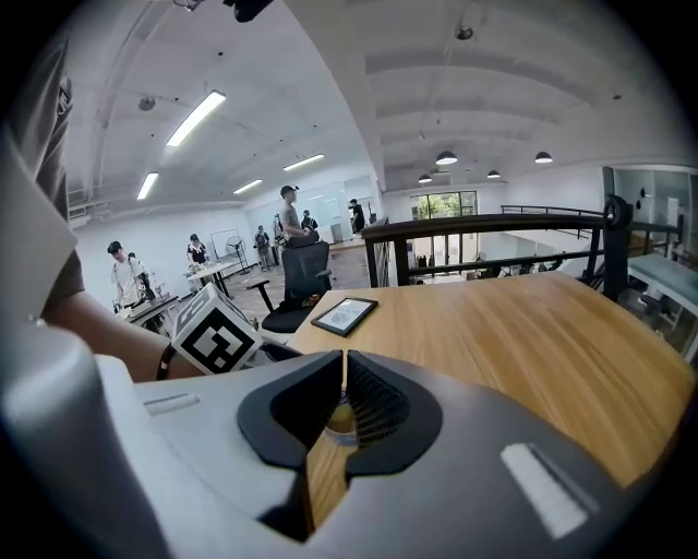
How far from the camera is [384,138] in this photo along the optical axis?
159.23 inches

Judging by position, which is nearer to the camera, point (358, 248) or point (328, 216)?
point (358, 248)

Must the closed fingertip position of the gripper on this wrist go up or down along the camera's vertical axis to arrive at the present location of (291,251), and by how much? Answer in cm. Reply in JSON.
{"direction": "up", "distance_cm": 30.2}

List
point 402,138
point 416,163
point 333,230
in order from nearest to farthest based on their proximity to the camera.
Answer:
point 333,230 < point 402,138 < point 416,163

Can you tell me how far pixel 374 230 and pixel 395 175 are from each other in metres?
7.112

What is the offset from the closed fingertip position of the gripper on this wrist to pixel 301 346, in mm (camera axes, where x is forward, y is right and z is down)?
(365, -136, 167)

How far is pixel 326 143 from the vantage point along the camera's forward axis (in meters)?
4.261

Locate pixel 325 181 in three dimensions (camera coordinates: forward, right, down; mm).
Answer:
(5035, -754, -3087)

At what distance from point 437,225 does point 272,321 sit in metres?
1.306

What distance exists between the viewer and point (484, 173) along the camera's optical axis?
507.3 centimetres

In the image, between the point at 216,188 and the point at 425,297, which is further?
the point at 216,188

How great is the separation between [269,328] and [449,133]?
6445mm

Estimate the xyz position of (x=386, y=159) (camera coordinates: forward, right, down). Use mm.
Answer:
(5558, 1486, -4444)

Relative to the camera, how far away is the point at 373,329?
19.03 inches

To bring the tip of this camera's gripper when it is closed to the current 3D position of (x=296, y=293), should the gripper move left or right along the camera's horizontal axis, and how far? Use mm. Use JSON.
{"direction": "left", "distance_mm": 527}

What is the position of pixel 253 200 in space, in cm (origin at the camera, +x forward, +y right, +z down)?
(580.3, -382.0, -300.1)

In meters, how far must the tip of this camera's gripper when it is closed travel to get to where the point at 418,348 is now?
0.344

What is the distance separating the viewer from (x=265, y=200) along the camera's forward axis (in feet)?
18.741

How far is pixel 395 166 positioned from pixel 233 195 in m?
6.631

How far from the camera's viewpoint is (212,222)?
15.981 feet

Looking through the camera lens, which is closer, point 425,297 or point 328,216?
point 425,297

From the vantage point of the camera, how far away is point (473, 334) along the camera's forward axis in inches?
13.99

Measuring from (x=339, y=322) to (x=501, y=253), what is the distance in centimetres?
904.3

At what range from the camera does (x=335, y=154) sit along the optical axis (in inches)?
180.83

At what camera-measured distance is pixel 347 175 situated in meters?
4.836

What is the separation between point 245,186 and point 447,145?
698.9 centimetres

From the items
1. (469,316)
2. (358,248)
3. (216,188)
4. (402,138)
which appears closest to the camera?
(469,316)
